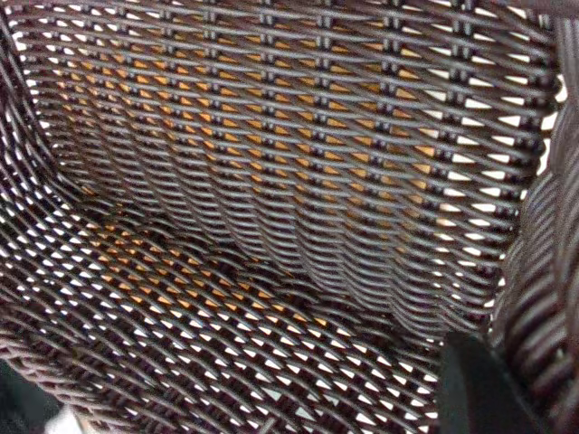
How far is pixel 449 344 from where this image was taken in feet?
0.387

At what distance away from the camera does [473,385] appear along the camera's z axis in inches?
3.92

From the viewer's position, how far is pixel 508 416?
3.56 inches

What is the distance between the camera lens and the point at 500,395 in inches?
3.79
